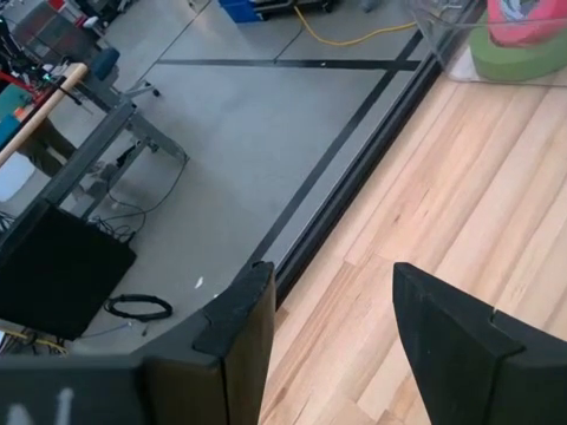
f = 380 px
How far must the jaws travel forward to reach the level of the green tape?
around 33.7 cm
Along the gripper's own up/down axis, how far is the green tape from the gripper's pointing line?
7.0 cm up
From the jaws, how far left or right is the green tape?
20.4 cm to the right
